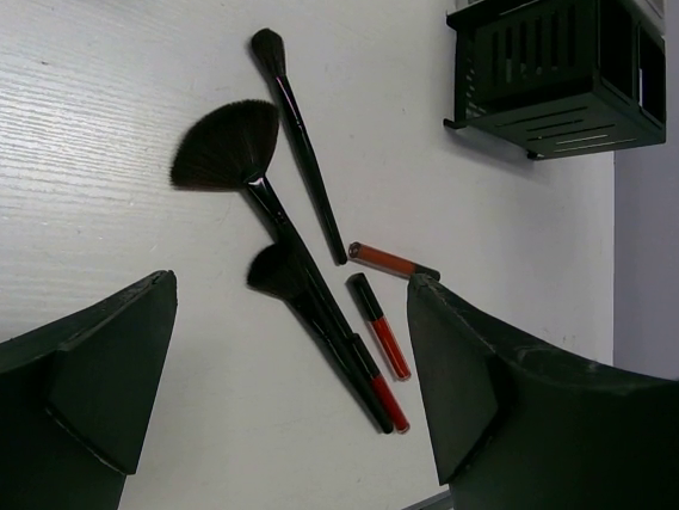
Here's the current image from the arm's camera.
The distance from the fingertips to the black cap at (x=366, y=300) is twenty-two centimetres.
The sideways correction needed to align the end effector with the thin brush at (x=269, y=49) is two centimetres to the left.
